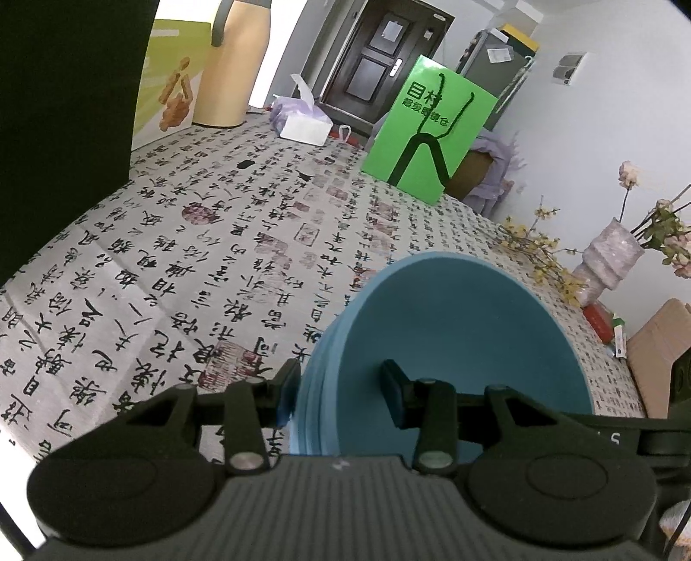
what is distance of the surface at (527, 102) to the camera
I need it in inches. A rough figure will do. The surface at (527, 102) appears at a camera distance of 87in.
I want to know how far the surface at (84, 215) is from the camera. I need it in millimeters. From the lens, the surface at (84, 215) is about 271mm away.
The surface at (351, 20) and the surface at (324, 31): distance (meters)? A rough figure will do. The surface at (324, 31) lies at a distance from the surface at (351, 20) of about 0.83m.
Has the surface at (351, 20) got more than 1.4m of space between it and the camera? Yes.
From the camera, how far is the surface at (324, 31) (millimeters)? Along the camera's viewing axis, the surface at (324, 31) is 3053mm out.
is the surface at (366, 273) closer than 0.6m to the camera Yes.
